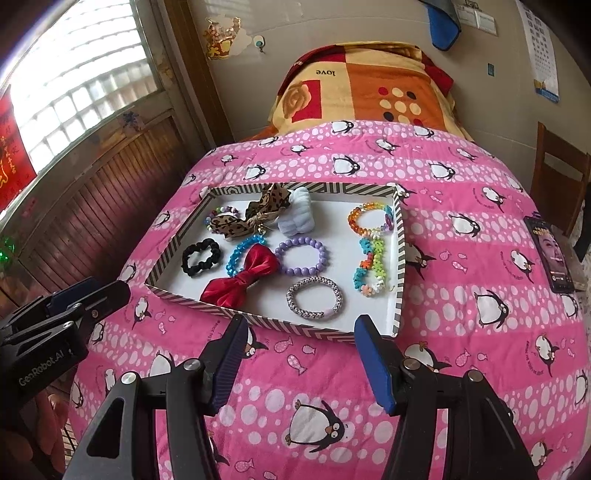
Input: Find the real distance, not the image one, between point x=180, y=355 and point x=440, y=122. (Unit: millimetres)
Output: About 716 mm.
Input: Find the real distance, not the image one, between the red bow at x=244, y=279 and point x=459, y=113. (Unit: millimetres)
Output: About 865 mm.
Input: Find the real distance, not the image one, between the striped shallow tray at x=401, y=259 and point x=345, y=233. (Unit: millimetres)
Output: About 98 mm.
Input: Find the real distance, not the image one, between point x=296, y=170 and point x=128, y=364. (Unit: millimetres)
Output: About 450 mm.
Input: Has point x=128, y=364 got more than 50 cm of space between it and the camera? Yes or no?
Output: No.
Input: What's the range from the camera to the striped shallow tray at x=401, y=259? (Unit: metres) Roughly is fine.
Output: It's 0.23 m away.
